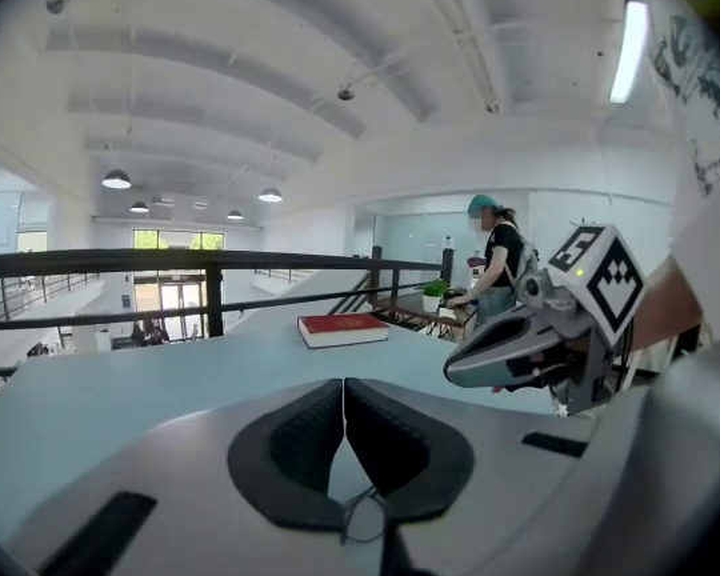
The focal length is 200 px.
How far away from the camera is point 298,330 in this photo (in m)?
0.702

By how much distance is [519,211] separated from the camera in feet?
10.037

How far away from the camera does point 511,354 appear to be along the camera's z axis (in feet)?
0.450

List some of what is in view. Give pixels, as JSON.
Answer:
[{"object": "dark railing", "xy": [119, 263]}, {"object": "person", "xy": [498, 255]}]

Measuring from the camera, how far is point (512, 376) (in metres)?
0.136

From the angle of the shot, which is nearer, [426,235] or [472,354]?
[472,354]

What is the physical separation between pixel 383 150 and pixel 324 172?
5.994 ft

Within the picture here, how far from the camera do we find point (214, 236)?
5483mm

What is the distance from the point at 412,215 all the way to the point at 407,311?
4.891 metres

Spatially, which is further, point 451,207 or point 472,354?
point 451,207

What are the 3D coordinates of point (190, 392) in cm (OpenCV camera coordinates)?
(-32.5, 20.8, 28.8)

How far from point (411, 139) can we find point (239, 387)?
454.3 centimetres

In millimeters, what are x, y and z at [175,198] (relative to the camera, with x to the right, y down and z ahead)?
(-5429, -2673, 4239)

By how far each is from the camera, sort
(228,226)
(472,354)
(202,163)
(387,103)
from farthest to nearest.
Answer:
(228,226) → (202,163) → (387,103) → (472,354)

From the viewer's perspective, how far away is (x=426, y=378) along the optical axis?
1.537ft

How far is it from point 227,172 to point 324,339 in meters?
6.511

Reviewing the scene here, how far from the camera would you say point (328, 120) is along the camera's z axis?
10.769 ft

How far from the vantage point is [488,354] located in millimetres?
154
